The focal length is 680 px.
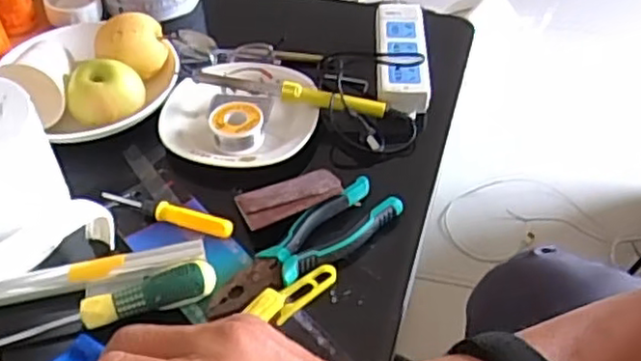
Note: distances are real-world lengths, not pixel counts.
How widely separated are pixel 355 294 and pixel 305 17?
0.42 m

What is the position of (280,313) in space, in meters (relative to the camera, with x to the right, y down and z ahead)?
(-0.032, 0.107, 0.550)

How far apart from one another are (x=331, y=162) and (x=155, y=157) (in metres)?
0.18

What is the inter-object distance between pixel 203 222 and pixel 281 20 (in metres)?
0.34

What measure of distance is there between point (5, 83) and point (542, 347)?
1.569 ft

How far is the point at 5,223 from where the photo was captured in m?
0.54

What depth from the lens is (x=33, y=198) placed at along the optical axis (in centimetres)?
55.5

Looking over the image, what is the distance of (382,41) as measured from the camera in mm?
767

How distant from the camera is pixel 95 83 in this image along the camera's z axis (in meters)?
0.66

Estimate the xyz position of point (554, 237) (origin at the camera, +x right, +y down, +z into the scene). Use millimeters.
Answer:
(386, 95, 1120)

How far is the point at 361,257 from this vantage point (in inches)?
23.56

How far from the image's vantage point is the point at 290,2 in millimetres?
877

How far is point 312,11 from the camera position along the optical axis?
2.869 feet

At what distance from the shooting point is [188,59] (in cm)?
78.2

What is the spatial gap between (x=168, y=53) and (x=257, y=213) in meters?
0.24

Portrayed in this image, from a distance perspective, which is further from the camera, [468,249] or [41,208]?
[468,249]

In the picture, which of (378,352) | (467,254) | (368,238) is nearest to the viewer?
(378,352)

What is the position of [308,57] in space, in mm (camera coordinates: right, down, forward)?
(-14, -142, 782)

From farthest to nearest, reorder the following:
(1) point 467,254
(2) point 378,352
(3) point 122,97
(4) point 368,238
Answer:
(1) point 467,254
(3) point 122,97
(4) point 368,238
(2) point 378,352

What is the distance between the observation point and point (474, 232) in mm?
1134

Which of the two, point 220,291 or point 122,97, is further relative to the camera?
point 122,97

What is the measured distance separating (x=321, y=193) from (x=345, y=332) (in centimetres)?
13.2

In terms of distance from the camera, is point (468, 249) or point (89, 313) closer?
point (89, 313)
